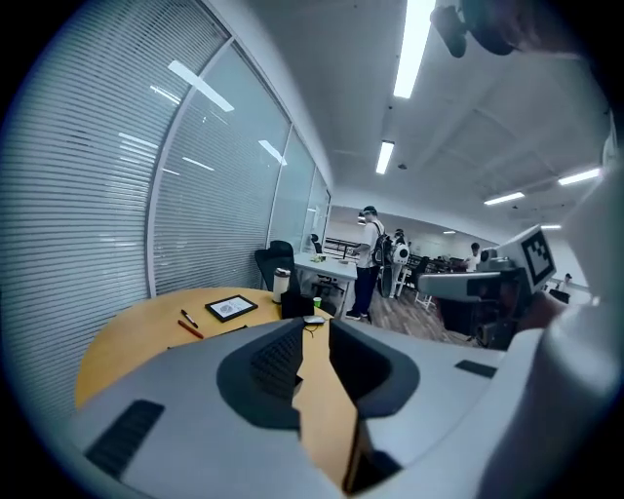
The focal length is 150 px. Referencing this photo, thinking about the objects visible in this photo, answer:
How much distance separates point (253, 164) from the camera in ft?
3.459

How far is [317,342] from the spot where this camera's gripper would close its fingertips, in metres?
0.512

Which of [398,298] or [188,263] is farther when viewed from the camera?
[398,298]

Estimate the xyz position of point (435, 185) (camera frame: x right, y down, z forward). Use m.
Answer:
(3.368, -1.754, 3.182)

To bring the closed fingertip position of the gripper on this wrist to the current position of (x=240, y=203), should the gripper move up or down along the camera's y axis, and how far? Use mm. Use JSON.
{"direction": "up", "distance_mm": 409}

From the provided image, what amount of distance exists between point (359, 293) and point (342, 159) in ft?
11.315

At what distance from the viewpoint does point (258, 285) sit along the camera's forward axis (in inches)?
59.70

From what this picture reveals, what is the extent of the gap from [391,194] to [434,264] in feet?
8.397

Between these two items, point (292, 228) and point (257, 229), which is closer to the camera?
point (257, 229)

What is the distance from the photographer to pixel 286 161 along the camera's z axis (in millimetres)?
1496

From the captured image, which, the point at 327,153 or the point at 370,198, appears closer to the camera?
the point at 327,153

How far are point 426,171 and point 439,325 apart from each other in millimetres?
3788

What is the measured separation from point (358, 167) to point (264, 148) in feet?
11.298

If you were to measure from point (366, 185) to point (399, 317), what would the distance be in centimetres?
337.5

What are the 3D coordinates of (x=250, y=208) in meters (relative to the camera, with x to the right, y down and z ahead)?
(-0.529, -0.346, 1.159)

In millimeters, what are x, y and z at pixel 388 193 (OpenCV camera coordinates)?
(2091, -1547, 3679)

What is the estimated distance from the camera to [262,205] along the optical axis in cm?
131.5

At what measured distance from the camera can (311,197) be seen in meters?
2.527

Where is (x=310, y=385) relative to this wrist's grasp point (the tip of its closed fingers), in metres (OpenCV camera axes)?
(-0.015, 0.329, 0.214)

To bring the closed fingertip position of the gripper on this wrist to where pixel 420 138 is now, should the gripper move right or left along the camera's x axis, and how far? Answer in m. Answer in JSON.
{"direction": "right", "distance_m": 2.217}

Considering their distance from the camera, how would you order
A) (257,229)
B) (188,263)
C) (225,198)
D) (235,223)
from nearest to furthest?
(188,263) → (225,198) → (235,223) → (257,229)

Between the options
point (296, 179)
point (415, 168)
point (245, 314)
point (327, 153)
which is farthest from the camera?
point (415, 168)

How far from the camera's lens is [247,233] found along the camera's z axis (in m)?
1.199

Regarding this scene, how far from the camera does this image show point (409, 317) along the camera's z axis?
217.3cm

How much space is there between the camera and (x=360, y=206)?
3.983m

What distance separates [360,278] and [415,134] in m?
3.070

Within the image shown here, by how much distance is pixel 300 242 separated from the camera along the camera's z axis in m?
2.473
